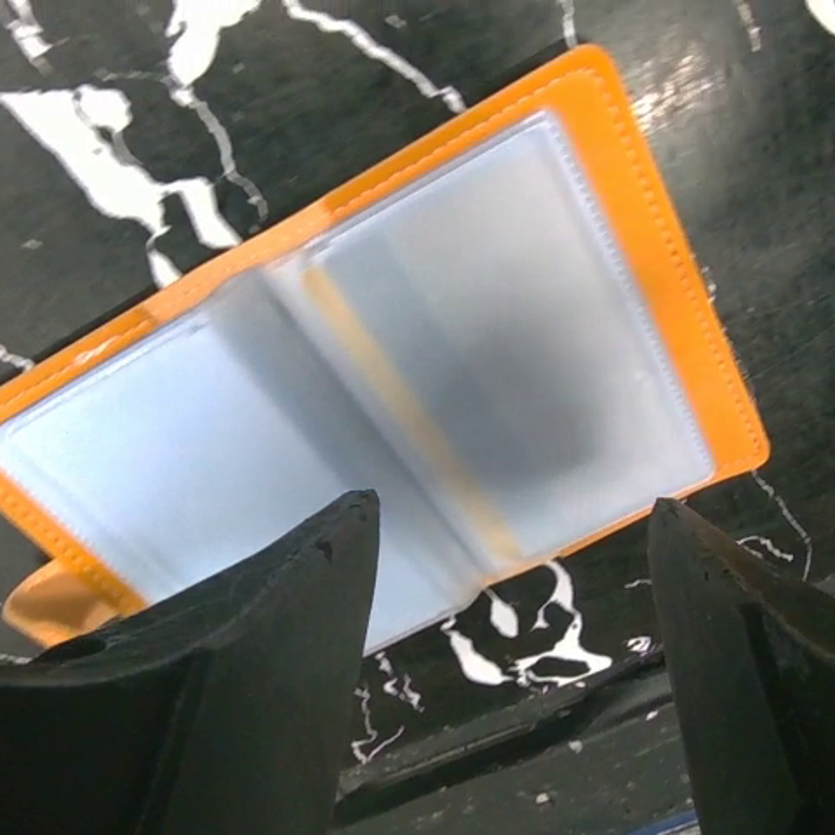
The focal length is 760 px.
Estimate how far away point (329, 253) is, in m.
0.141
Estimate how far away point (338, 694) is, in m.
0.116
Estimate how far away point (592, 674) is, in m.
0.226
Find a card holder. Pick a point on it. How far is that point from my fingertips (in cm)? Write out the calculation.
Where the fingertips would meet: at (508, 514), depth ~ 14.9 cm
Card holder: at (449, 348), depth ~ 15.5 cm
Forward = object depth - fingertip depth = 15.5 - 14.9 = 0.6 cm
Right of the fingertips ~ -1.2 cm
Down from the fingertips ~ -3.3 cm
Distance = sqrt(forward**2 + right**2 + down**2) = sqrt(0.6**2 + (-1.2)**2 + (-3.3)**2) = 3.6 cm
